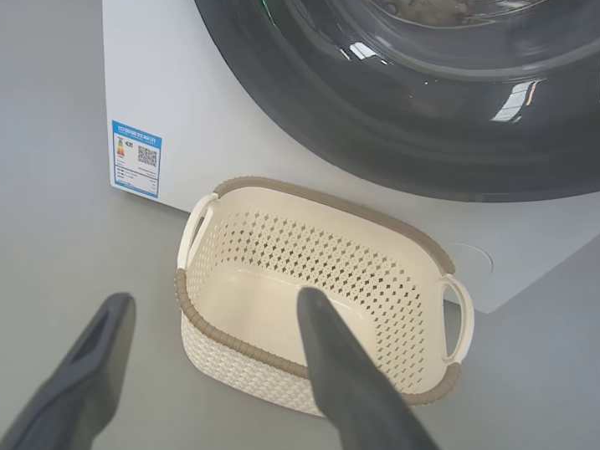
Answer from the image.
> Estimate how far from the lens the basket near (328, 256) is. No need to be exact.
53 cm
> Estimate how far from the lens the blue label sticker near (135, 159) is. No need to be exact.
49 cm
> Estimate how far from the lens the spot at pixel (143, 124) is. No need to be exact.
46 cm
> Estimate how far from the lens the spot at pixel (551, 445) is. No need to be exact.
52 cm
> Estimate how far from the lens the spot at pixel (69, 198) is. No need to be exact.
52 cm
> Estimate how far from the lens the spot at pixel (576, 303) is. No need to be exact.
72 cm
